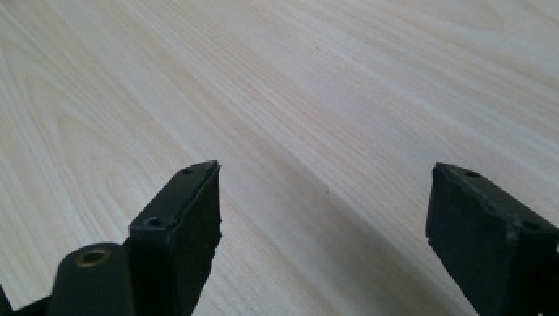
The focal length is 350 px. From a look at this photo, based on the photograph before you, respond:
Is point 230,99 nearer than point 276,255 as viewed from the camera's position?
No

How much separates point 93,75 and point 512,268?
0.686ft

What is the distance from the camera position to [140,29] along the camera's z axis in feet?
0.651

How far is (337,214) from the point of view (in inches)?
5.44

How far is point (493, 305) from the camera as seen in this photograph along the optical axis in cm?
7.0

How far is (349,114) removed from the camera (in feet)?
0.492

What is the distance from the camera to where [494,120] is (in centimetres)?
13.3

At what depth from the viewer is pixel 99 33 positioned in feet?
0.677

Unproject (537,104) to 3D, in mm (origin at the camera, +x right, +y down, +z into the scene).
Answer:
(99, -20, 131)

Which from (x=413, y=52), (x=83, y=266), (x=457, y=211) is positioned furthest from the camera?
(x=413, y=52)

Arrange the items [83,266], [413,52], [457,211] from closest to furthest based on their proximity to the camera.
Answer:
[83,266], [457,211], [413,52]

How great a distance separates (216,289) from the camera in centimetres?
14.2

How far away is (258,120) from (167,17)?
8.8cm

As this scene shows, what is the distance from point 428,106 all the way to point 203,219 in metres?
0.104

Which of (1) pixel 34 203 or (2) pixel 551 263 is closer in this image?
(2) pixel 551 263

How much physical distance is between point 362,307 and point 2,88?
0.234m

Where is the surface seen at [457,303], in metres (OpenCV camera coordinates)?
(0.061, 0.050, 0.118)

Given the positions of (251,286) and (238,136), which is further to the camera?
(238,136)

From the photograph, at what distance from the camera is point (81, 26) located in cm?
21.2

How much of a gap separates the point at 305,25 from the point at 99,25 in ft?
0.409

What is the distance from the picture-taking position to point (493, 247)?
6.9 centimetres

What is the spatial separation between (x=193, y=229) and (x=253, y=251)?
7.0 cm

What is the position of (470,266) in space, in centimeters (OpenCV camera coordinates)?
(4.3, 2.4, 7.8)
